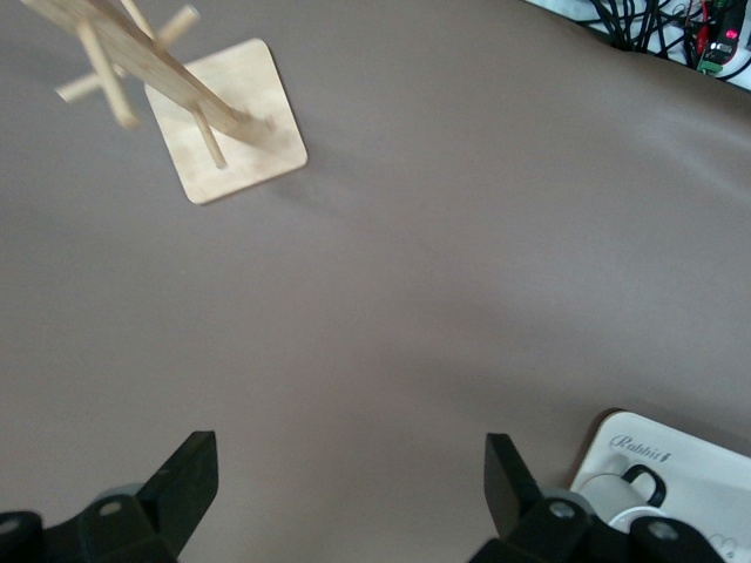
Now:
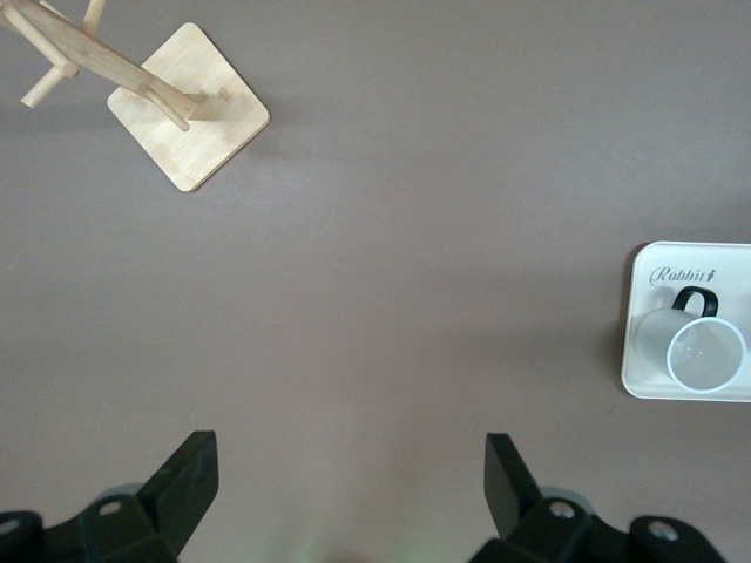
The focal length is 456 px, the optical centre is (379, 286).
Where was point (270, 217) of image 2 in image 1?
[271, 258]
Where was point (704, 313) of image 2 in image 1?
[651, 501]
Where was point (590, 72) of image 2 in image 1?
[624, 234]
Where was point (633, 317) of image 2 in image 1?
[583, 472]
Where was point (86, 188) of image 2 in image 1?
[90, 159]
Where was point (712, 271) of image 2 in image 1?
[668, 454]
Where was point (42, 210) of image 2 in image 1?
[34, 164]
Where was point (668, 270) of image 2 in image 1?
[629, 440]
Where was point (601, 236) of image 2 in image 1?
[581, 388]
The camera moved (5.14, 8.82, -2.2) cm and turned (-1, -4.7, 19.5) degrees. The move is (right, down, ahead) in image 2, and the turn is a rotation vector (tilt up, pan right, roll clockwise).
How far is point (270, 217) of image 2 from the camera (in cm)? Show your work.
Match in image 1: (271, 258)
Lens distortion: small
Without the rotation = (271, 258) rotated by (1, 4.7, -19.5) degrees = (305, 282)
Parallax in y = 282 - 217 = 65 px
Pixels from centre = 282 - 286 = -4 px
Depth = (focal length · move down - pixels from centre · move ahead) / parallax = (456 · 8.82 - (-4) · (-2.2)) / 65 = (4021.92 - 8.8) / 65 = 4013.12 / 65 = 61.7 cm
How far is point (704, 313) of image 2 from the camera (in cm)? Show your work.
Match in image 1: (651, 501)
Lens distortion: small
Without the rotation = (651, 501) rotated by (1, 4.7, -19.5) degrees = (761, 389)
Parallax in y = 389 - 313 = 76 px
Pixels from centre = 389 - 286 = 103 px
Depth = (focal length · move down - pixels from centre · move ahead) / parallax = (456 · 8.82 - 103 · (-2.2)) / 76 = (4021.92 - (-226.6)) / 76 = 4248.52 / 76 = 55.9 cm
